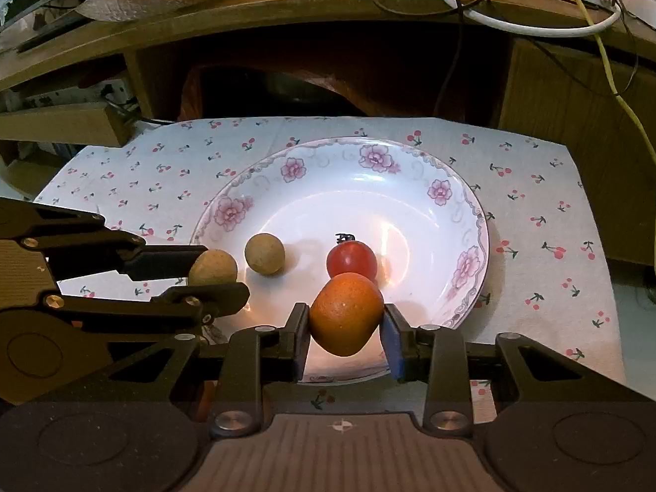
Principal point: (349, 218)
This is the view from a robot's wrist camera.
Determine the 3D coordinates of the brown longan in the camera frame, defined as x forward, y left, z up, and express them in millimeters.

(218, 48, -19)

